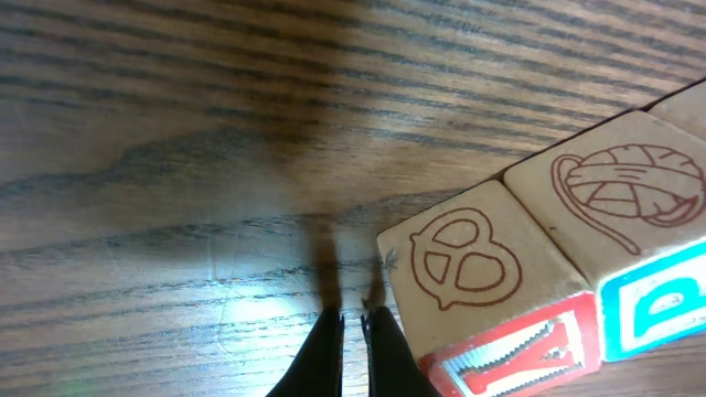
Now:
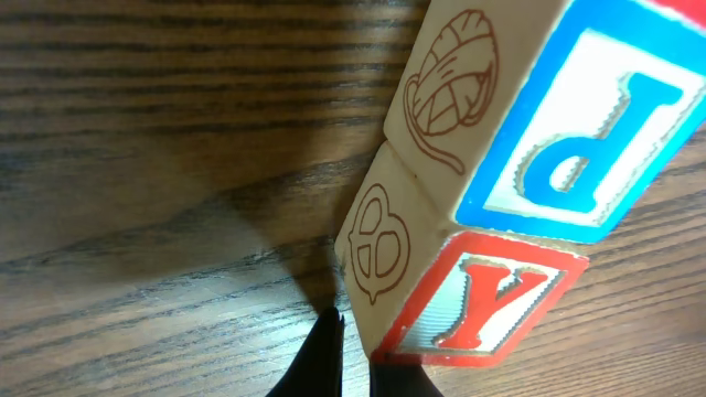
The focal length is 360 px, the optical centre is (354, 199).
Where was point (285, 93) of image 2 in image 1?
[490, 121]
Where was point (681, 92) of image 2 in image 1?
out of view
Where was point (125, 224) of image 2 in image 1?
[301, 209]
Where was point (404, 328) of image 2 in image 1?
moved
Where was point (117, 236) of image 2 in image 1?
[288, 218]
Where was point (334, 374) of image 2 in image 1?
on the gripper
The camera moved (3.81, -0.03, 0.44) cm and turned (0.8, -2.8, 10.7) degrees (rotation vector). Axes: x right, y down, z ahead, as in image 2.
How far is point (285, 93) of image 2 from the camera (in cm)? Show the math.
In image 1: (490, 121)
Lens distortion: small
Without the rotation = (490, 121) rotated by (-0.8, 2.8, -10.7) degrees = (493, 99)
Parallax in x = 493 - 285 = 208 px
Pixels from centre = 493 - 354 = 139 px
Depth = (focal length * move right - pixels from centre * move ahead) / parallax = (360 * 3.81 - 139 * 0.44) / 208 = (1371.6 - 61.16) / 208 = 1310.44 / 208 = 6.3 cm
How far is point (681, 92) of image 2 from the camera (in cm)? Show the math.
In image 1: out of view, so can't triangulate
Estimated depth ~ 4.2 cm
